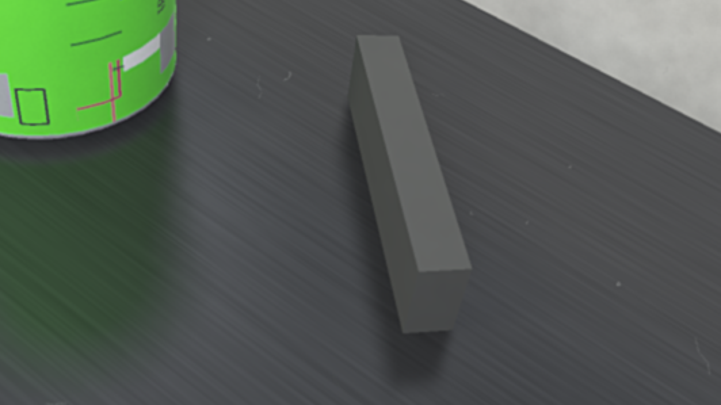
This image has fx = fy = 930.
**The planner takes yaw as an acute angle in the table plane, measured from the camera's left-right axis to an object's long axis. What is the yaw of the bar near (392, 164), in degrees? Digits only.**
81

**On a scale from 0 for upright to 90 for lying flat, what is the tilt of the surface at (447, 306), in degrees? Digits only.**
0

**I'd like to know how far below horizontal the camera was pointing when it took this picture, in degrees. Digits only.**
45

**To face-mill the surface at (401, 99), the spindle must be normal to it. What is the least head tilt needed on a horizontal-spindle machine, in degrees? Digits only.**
90

